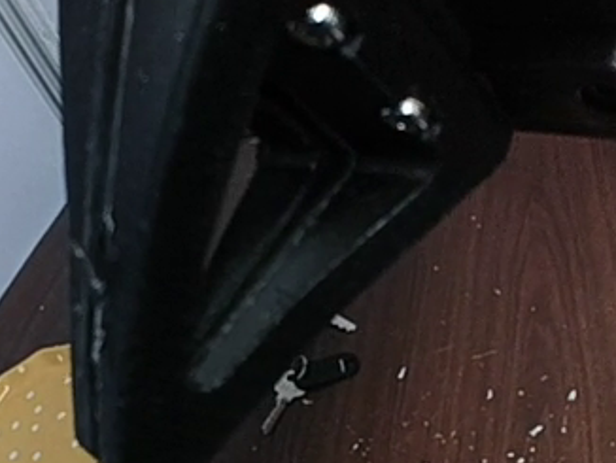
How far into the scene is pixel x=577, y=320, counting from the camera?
Pixel x=577, y=320 sits about 40.0 centimetres away.
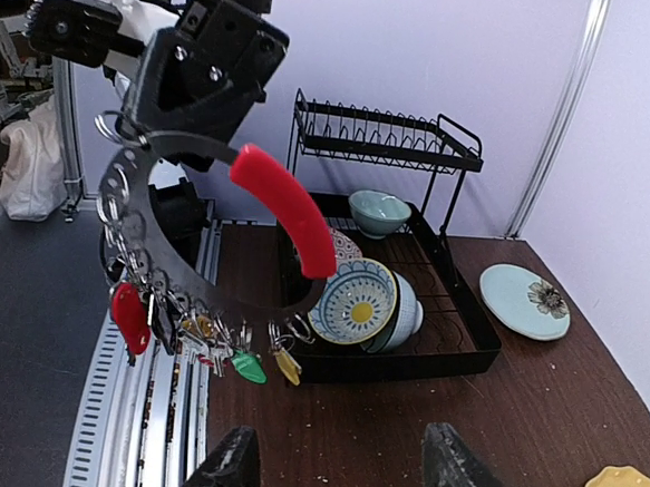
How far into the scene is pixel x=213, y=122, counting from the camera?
Pixel x=213, y=122 sits about 15.9 centimetres away.
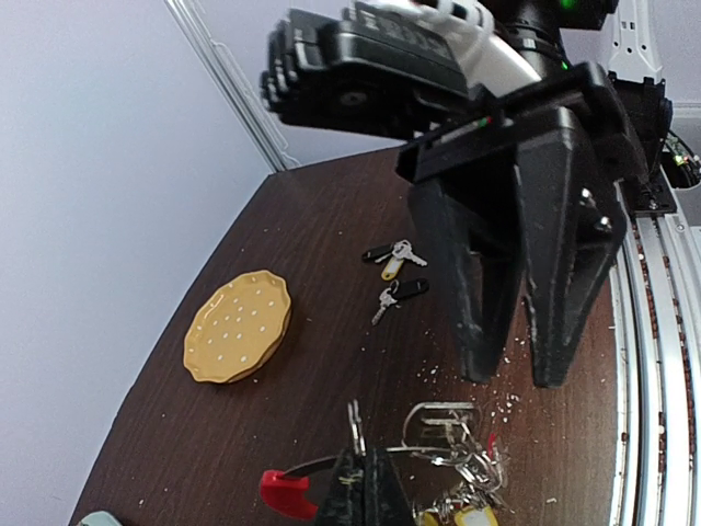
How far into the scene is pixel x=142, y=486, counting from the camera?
Pixel x=142, y=486 sits about 39.5 centimetres away.
